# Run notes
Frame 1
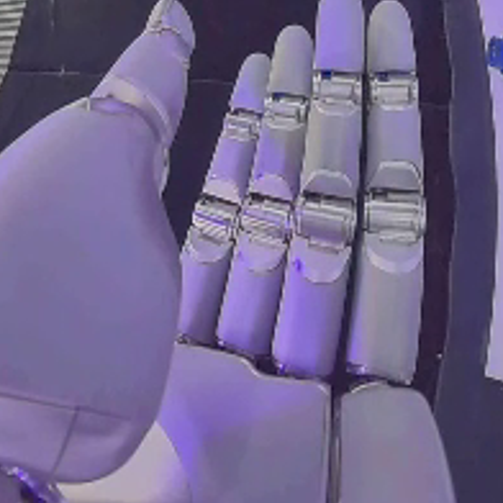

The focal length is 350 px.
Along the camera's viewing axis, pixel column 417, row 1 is 69.4 cm out.
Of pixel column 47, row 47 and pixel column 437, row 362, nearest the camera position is pixel column 437, row 362.
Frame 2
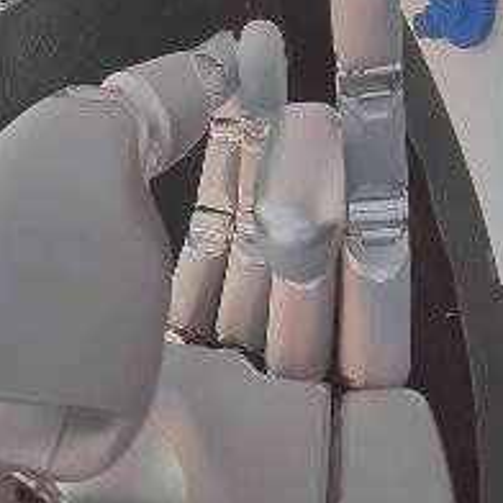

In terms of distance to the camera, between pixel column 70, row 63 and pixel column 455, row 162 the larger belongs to pixel column 70, row 63.
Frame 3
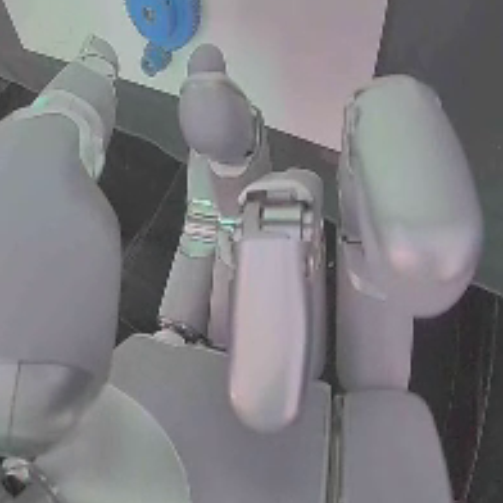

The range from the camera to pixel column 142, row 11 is 19.5 cm.
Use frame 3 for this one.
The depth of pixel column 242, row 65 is 21.7 cm.
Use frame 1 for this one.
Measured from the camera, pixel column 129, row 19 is 83.9 cm away.
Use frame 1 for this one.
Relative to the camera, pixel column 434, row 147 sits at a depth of 69.1 cm.
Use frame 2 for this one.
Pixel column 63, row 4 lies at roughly 96.4 cm from the camera.
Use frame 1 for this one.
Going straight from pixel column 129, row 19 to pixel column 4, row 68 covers 62.3 cm.
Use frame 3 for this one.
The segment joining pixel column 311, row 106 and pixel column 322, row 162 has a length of 4.1 cm.
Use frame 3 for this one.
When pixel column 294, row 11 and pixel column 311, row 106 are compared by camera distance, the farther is pixel column 311, row 106.
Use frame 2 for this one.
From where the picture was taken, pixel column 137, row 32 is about 89.0 cm away.
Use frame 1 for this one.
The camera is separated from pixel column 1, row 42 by 101.5 cm.
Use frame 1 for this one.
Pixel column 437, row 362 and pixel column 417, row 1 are 60.8 cm apart.
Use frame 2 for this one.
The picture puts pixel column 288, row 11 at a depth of 81.8 cm.
